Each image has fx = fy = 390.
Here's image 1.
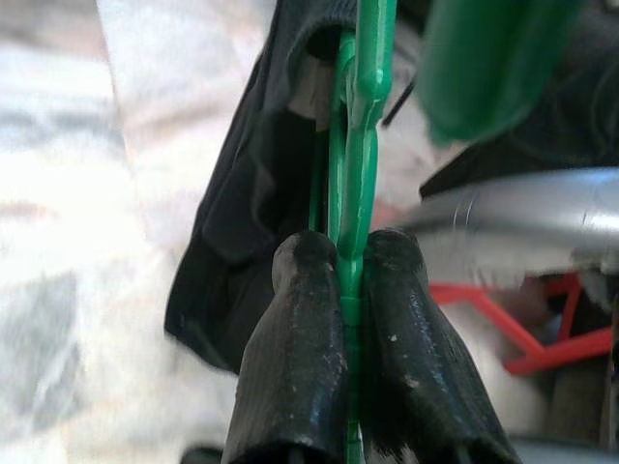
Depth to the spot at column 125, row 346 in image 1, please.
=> Around 714 mm.
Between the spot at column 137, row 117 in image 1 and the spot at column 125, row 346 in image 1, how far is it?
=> That's roughly 519 mm.
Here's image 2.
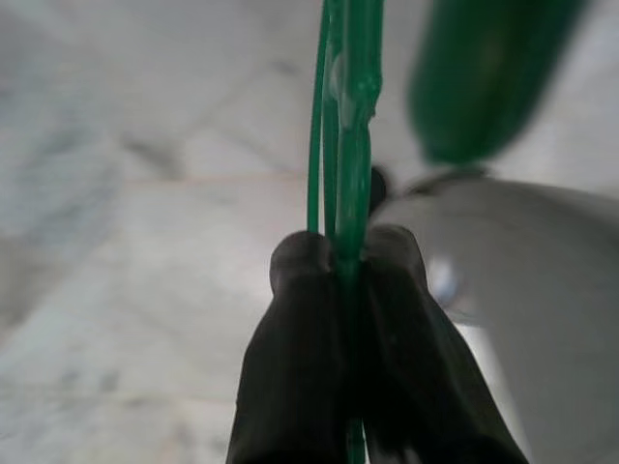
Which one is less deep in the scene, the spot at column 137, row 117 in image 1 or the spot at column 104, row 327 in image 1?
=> The spot at column 104, row 327 in image 1.
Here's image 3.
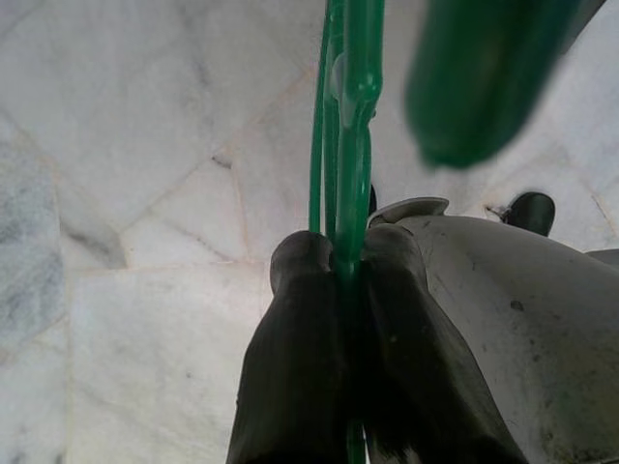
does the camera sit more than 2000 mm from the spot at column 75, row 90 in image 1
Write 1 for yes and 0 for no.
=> 0
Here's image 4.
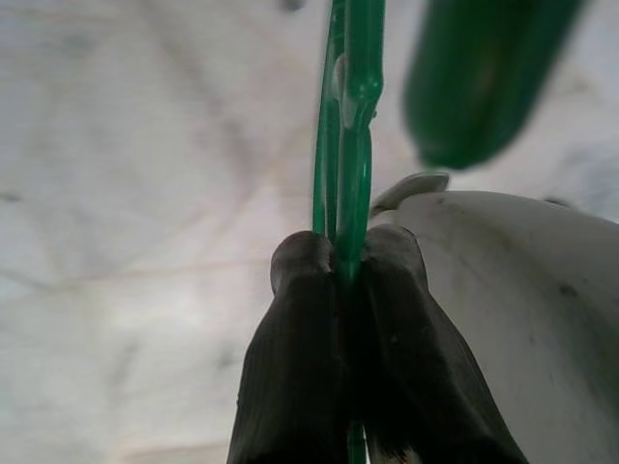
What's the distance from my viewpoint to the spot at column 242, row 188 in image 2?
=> Its depth is about 610 mm.
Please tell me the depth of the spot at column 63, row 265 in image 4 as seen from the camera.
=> 644 mm, roughly.
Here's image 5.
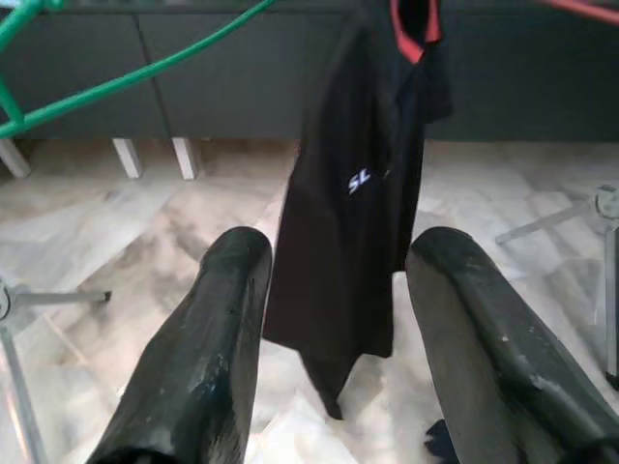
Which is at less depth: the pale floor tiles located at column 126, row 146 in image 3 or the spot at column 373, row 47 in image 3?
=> The spot at column 373, row 47 in image 3 is closer.
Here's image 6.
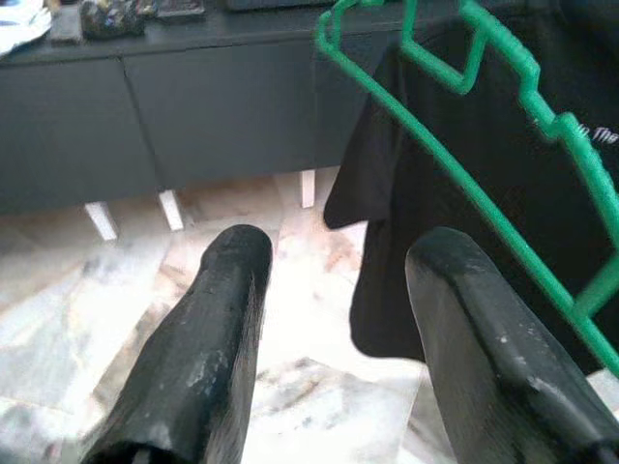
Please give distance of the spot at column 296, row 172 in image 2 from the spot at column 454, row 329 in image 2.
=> I'd say 550 mm.
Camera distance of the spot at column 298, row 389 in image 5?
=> 818 mm, roughly.
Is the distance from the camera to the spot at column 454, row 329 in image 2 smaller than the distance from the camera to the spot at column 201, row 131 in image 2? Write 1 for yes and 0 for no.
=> 1
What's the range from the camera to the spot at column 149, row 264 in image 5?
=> That's 1065 mm.
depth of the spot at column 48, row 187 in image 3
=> I'd say 634 mm.
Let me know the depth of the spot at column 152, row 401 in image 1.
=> The spot at column 152, row 401 in image 1 sits about 697 mm away.
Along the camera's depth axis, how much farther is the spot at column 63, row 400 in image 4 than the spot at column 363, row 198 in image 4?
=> About 658 mm.
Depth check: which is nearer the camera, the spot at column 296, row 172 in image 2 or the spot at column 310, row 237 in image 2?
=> The spot at column 310, row 237 in image 2 is in front.
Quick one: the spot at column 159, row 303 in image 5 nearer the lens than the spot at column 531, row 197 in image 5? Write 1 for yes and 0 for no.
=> 1
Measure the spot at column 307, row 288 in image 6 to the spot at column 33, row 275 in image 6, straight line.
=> It comes to 741 mm.
